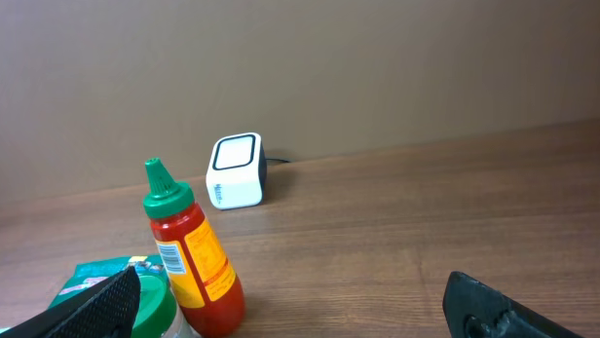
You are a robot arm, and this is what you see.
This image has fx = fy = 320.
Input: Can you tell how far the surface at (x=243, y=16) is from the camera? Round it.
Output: 53 cm
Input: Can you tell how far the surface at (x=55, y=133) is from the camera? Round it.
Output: 67 cm
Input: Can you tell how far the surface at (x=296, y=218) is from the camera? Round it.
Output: 46 cm
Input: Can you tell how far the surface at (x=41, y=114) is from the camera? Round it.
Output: 65 cm
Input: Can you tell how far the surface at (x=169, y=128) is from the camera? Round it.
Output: 64 cm
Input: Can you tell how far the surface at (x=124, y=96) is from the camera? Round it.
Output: 61 cm
